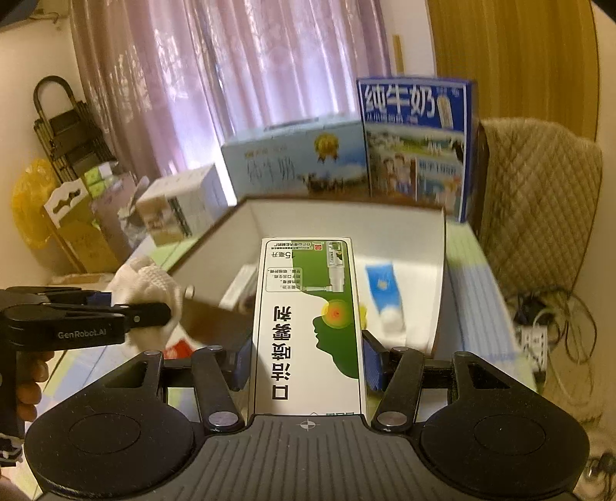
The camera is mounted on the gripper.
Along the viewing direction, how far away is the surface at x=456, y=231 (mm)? around 497 millimetres
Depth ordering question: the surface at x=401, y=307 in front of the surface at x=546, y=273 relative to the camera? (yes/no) yes
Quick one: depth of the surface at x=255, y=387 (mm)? around 110 millimetres
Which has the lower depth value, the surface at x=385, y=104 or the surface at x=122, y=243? the surface at x=385, y=104
